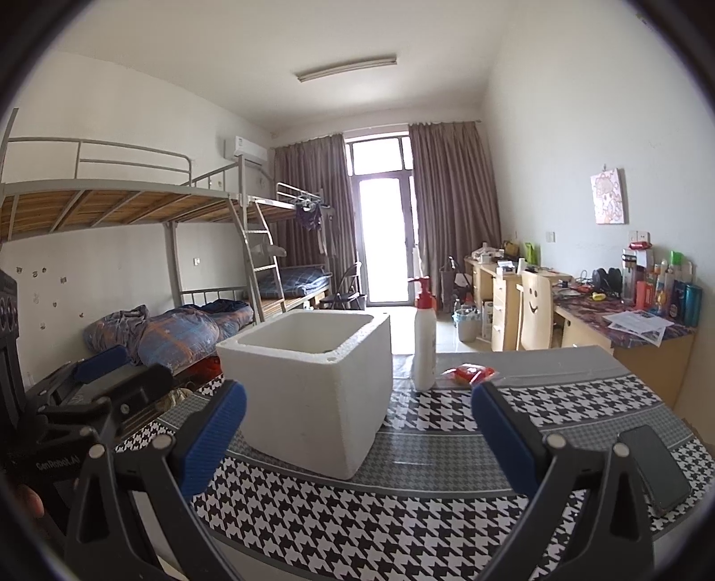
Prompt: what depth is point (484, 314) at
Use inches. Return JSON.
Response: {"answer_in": 96.4}

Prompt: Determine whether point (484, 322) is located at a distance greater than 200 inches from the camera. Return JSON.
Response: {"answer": false}

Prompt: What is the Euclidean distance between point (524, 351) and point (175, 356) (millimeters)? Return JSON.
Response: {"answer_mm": 1471}

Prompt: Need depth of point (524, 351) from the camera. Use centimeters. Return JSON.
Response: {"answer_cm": 54.8}

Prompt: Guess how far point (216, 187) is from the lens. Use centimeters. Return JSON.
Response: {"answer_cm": 272.9}

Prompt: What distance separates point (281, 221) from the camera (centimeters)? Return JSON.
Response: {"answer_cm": 410.1}

